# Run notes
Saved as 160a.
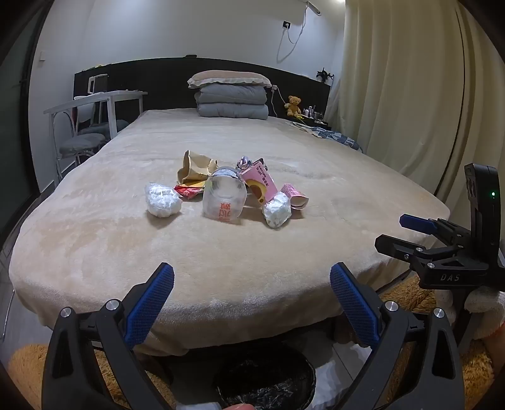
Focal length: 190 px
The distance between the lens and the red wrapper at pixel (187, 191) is 31.9 cm.
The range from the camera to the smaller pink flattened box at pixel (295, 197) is 32.8 cm.
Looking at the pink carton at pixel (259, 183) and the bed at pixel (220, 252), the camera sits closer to the bed.
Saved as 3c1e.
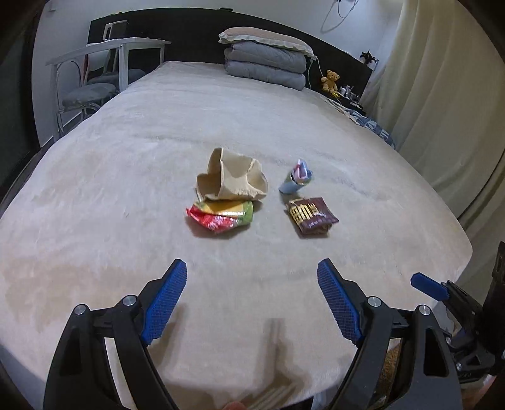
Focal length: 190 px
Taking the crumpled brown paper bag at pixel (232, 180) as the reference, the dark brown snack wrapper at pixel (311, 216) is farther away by 3.2 cm.
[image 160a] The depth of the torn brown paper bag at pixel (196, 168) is 33.4 cm.
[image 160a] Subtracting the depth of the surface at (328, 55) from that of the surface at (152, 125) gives -91.2 cm.
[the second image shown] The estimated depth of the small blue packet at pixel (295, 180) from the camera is 25.6 cm.
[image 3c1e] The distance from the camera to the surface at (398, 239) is 28.9 cm.
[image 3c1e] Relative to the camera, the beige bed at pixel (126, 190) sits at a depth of 20.7 cm.
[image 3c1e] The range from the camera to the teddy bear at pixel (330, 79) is 156.5 cm.
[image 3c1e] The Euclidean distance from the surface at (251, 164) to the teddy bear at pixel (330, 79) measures 201.9 cm.
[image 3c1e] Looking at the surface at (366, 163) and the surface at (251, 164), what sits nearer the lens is the surface at (251, 164).
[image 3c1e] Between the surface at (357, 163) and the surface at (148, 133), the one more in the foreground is the surface at (148, 133).
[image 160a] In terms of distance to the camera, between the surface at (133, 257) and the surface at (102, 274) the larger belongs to the surface at (133, 257).
